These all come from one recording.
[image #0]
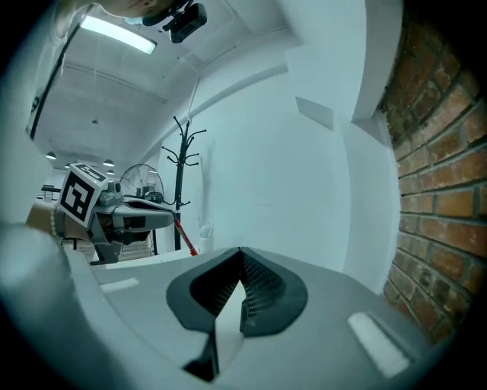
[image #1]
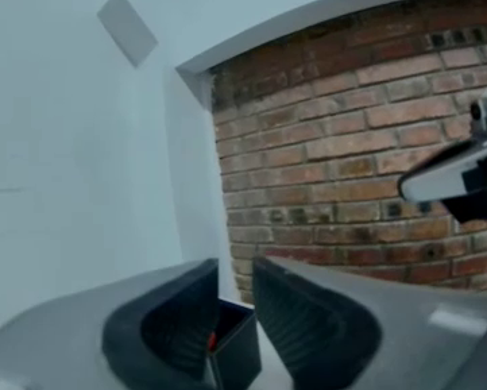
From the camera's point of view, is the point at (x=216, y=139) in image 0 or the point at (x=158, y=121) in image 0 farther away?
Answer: the point at (x=158, y=121) in image 0
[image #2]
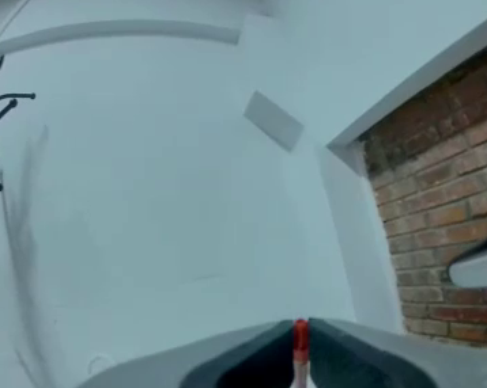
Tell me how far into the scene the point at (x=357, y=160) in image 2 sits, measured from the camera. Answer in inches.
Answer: 25.6 inches
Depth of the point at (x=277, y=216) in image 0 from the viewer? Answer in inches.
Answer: 23.5 inches
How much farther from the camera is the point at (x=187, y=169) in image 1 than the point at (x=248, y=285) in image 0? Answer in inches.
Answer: 18.8 inches
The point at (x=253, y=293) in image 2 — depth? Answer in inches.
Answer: 22.3 inches
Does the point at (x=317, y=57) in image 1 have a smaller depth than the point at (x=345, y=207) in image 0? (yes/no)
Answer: no
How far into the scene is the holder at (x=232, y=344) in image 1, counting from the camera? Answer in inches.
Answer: 8.1 inches
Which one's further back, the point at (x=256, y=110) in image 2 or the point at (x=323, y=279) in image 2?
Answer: the point at (x=256, y=110) in image 2
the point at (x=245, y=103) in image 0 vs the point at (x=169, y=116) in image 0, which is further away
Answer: the point at (x=169, y=116) in image 0
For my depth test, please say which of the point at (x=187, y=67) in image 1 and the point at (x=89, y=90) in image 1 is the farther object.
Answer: the point at (x=187, y=67) in image 1
